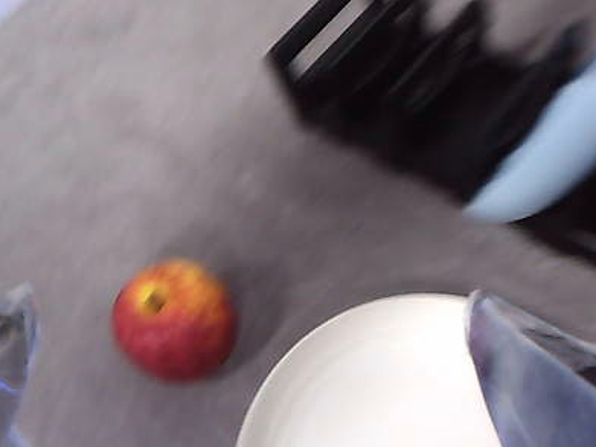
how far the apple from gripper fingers 28.8 cm
